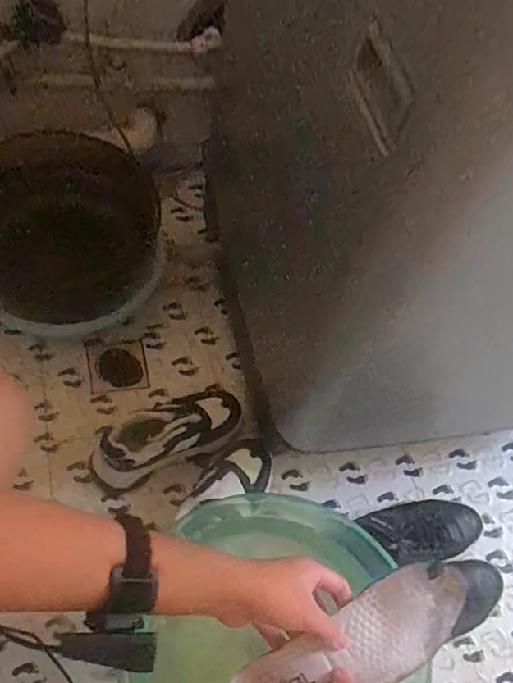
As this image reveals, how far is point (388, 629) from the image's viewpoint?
45.2 cm

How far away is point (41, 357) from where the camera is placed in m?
0.902

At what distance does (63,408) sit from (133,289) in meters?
0.231

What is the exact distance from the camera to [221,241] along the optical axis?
3.344 feet

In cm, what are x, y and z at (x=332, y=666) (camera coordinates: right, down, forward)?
(6.7, 28.1, 41.5)

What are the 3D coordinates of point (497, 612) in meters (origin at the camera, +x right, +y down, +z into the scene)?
(0.371, 0.425, 0.797)

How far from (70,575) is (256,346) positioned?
71.8 cm

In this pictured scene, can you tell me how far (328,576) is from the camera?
17.88 inches

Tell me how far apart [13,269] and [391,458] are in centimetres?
75.2

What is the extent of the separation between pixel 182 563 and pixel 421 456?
0.665m

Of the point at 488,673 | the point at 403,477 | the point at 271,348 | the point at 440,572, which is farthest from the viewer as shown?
the point at 271,348

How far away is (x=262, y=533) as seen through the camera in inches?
24.03

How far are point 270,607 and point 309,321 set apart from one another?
661 mm

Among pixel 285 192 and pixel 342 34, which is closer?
pixel 342 34

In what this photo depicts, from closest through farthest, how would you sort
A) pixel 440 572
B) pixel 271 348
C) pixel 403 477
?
pixel 440 572
pixel 403 477
pixel 271 348

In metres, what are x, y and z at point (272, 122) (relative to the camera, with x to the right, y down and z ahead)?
(0.011, -0.301, 0.887)

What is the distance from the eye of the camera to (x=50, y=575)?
0.962ft

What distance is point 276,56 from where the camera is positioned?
0.800 meters

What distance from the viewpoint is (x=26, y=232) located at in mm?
925

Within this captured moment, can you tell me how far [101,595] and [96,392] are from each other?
0.603 meters

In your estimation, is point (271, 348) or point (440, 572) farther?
point (271, 348)

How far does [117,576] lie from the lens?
325 mm
